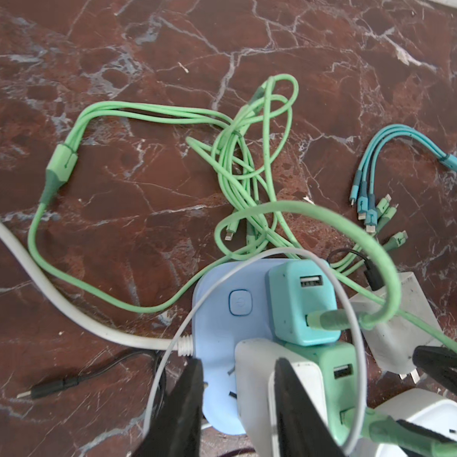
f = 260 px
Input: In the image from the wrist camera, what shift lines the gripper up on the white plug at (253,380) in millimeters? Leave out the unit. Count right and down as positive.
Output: [8, 31]
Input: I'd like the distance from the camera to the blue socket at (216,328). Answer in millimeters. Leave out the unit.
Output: 163
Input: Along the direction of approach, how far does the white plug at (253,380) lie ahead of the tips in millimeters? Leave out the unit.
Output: 19
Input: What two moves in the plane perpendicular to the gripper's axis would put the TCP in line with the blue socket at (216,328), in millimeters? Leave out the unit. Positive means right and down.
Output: [-13, 39]
